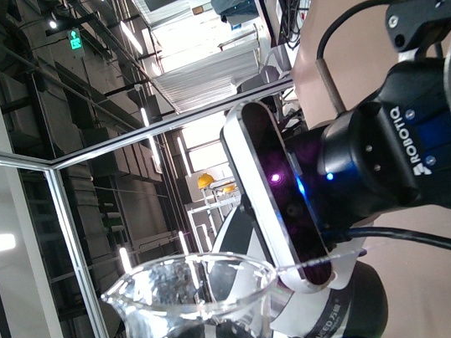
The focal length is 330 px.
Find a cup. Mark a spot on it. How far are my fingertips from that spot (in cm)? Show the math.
Where the fingertips would meet: pixel (213, 319), depth ≈ 16.4 cm
Cup: pixel (194, 311), depth ≈ 9.3 cm
Forward = object depth - fingertip depth = 9.3 - 16.4 = -7.1 cm
Right of the fingertips ≈ -0.1 cm
Down from the fingertips ≈ -2.8 cm
Distance = √(forward² + right² + down²) = √((-7.1)² + (-0.1)² + (-2.8)²) = 7.6 cm
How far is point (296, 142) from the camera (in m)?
0.228
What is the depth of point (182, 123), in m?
1.371
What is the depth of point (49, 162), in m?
1.437
